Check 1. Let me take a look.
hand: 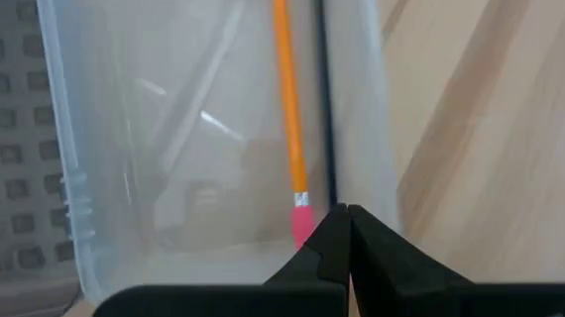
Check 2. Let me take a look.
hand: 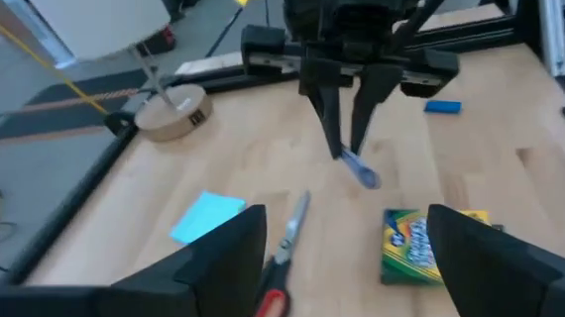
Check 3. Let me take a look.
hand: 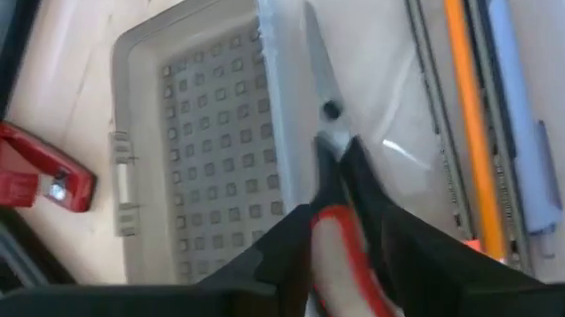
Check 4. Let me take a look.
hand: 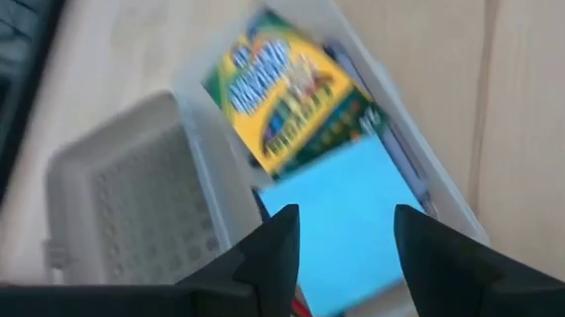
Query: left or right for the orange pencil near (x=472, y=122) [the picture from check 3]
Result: right
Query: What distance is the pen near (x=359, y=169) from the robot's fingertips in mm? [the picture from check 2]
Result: 142mm
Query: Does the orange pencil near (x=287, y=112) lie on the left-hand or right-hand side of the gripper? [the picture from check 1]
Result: left
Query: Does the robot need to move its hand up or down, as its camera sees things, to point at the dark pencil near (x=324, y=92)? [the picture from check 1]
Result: up
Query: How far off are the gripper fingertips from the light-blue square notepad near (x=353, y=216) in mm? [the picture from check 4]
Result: 59mm
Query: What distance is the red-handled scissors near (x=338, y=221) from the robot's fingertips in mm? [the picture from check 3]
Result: 78mm
